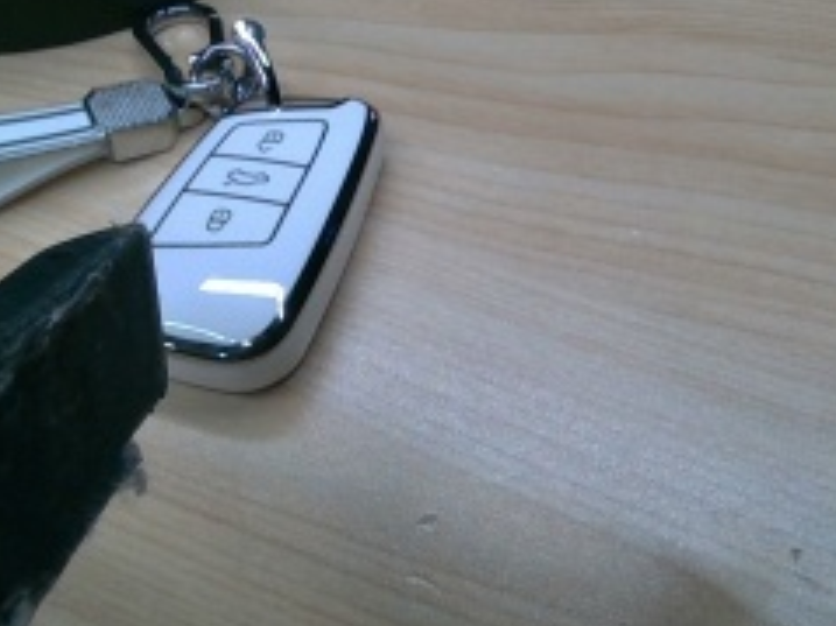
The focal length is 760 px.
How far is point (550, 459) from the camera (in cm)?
12.7
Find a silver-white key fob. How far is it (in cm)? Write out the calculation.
Pixel: (253, 215)
Opposite edges: (156, 192), (340, 271)
Size in the image = √((340 − 156)² + (271 − 192)²) = 200 px
Physical size ≈ 3.9 cm
Distance = focal length × physical size ÷ size in the image = 760 × 3.9 ÷ 200 = 14.8 cm
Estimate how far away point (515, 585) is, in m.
0.115
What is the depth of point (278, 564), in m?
0.116
